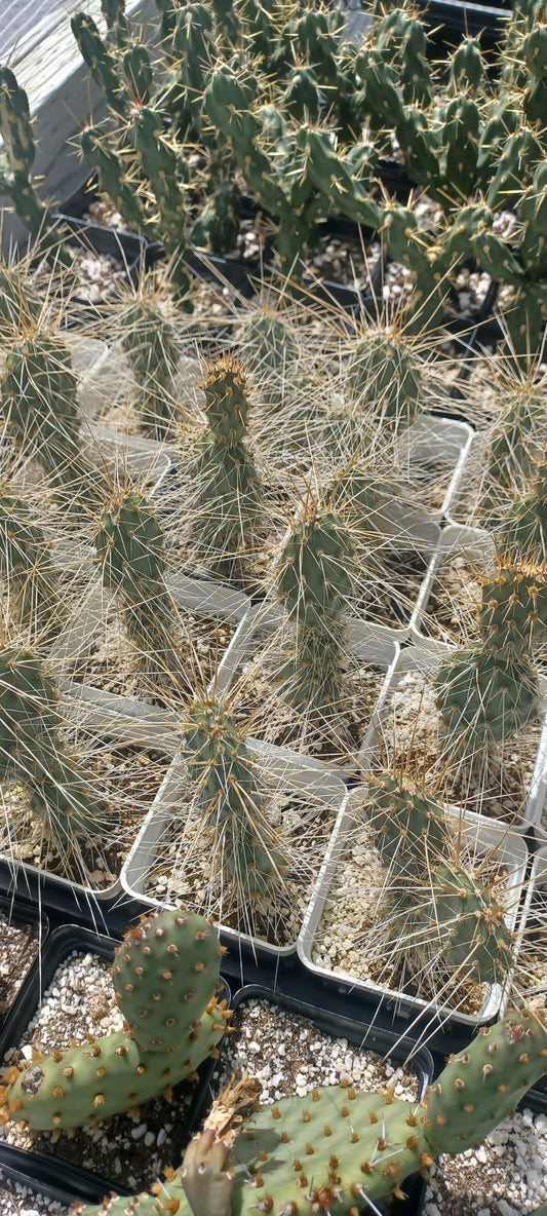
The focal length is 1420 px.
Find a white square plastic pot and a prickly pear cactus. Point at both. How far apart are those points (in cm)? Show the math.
White square plastic pot: at (394, 998), depth ≈ 50.8 cm
Prickly pear cactus: at (225, 478), depth ≈ 58.8 cm
Gap in the image plane ≈ 20.4 cm
Depth gap = 58.8 - 50.8 = 8.0 cm
Distance = √(gap in the image plane² + depth gap²) = √(20.4² + 8.0²) = 21.9 cm
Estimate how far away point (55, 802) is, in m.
0.53
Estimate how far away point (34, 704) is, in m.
0.50
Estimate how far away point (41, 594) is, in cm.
58.3
